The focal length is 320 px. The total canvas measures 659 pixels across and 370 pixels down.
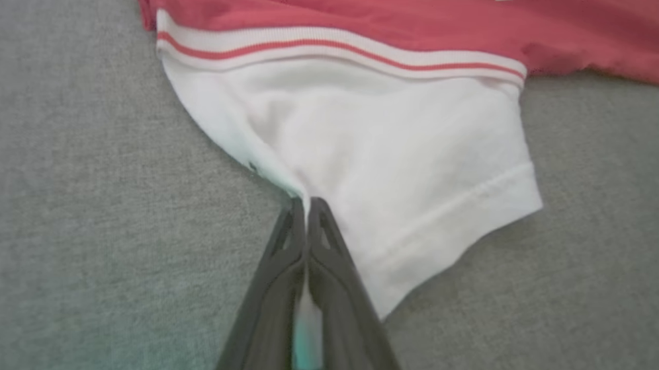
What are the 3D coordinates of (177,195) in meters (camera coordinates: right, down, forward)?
(-0.049, 0.004, 0.101)

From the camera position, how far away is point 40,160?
96 millimetres

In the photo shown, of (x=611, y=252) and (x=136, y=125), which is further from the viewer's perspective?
(x=611, y=252)

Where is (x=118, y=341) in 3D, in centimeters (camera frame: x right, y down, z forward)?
(-5.6, 4.2, 8.0)

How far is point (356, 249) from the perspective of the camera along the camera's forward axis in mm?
104

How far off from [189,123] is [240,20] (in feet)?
0.177

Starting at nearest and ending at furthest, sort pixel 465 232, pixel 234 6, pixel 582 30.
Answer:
pixel 465 232 → pixel 234 6 → pixel 582 30

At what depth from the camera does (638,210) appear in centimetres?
14.8

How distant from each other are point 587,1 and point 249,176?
9.15 inches

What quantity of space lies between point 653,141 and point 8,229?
0.278m

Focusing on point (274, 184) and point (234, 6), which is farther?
point (234, 6)

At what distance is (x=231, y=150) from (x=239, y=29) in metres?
0.060

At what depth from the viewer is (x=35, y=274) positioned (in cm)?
8.1

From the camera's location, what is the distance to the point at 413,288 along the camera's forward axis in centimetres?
10.5

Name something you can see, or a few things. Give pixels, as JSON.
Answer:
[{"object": "white cloth", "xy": [309, 329]}]

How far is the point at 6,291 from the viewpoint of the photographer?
0.078 meters

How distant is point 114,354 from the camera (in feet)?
0.258

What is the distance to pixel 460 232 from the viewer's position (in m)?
0.114
